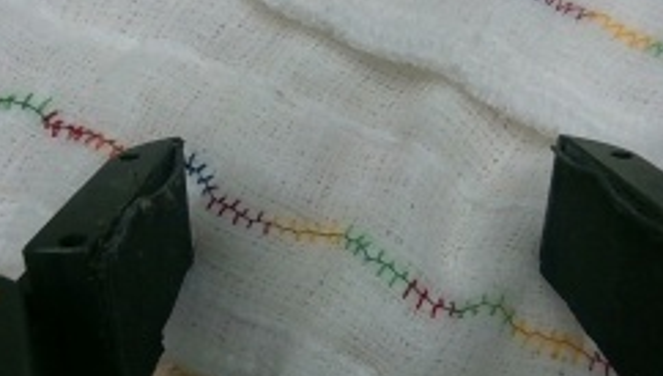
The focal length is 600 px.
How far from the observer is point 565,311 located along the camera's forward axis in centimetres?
9.0

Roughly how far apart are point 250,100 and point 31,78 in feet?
0.150

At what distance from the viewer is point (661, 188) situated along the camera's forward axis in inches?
2.88

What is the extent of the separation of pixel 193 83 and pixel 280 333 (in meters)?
0.053

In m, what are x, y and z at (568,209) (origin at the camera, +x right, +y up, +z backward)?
(0.034, -0.003, -0.084)

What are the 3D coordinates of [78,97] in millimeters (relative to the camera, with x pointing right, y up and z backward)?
(-51, 18, -119)

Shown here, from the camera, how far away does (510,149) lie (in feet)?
0.328

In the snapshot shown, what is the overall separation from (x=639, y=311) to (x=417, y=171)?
0.048m

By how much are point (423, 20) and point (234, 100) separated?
0.134ft

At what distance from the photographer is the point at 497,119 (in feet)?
0.334

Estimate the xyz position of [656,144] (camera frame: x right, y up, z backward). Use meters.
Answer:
(0.054, 0.007, -0.099)

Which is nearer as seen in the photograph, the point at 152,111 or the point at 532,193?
the point at 532,193

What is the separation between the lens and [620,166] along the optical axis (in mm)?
79

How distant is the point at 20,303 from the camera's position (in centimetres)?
6.5

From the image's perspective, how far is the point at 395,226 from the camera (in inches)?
4.24

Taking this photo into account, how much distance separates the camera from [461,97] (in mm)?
114

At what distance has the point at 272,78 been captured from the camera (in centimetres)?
11.9

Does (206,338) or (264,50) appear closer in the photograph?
(206,338)

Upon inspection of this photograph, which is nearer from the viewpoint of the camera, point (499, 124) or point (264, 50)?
point (499, 124)

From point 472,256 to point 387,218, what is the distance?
0.054ft
